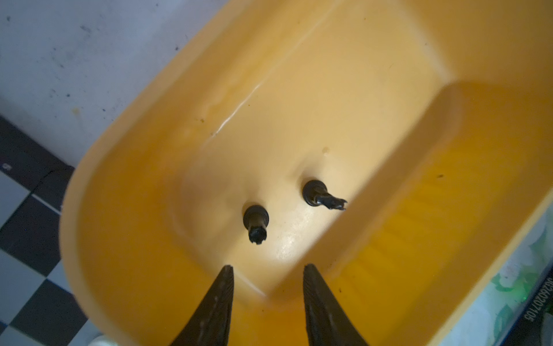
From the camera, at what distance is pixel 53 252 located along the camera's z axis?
0.111 metres

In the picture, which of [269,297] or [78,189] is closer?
[78,189]

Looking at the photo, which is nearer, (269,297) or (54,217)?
(54,217)

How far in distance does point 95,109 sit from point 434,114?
243 millimetres

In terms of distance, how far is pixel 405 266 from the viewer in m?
0.121

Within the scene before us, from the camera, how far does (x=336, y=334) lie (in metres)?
0.060

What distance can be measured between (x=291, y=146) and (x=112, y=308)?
0.118 meters

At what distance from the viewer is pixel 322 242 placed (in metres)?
0.148

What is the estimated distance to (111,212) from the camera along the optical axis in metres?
0.083

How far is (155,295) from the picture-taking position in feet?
0.299

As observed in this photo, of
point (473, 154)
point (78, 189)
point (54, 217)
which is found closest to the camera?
point (78, 189)

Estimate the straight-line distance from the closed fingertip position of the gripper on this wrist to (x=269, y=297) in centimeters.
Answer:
6.2

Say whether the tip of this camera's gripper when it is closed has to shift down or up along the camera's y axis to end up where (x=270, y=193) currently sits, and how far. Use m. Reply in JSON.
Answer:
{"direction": "up", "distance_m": 0.033}

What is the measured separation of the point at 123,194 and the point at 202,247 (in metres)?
0.063

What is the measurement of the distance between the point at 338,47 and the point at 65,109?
183 mm

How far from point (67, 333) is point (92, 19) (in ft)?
0.579

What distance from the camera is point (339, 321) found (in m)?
0.064

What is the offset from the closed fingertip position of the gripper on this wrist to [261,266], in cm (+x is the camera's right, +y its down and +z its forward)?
(-0.5, 1.7, 4.7)

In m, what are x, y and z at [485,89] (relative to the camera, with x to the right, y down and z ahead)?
(0.152, -0.051, 0.137)

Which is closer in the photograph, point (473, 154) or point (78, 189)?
point (78, 189)

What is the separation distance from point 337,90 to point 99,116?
0.159 metres

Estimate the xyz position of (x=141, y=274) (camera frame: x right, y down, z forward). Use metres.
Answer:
(-0.060, 0.048, 0.091)

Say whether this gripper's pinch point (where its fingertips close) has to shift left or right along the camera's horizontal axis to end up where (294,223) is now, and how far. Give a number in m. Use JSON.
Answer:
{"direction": "right", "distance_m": 0.019}

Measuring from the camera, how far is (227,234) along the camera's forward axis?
0.135 meters

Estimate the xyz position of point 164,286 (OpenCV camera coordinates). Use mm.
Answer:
(-53, 56, 98)

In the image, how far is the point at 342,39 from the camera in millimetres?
138

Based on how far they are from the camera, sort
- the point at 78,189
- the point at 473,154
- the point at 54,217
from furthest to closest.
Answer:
the point at 473,154
the point at 54,217
the point at 78,189
